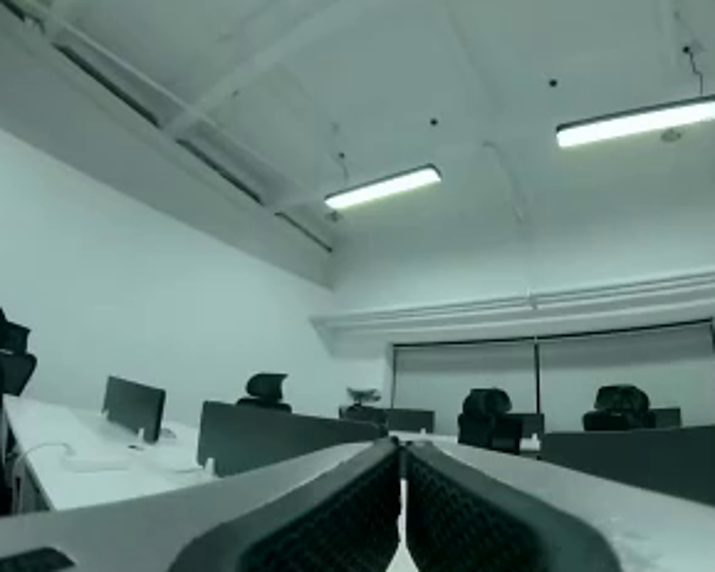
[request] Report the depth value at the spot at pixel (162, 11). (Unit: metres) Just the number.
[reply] 2.270
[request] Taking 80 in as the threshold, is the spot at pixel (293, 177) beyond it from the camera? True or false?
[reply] true
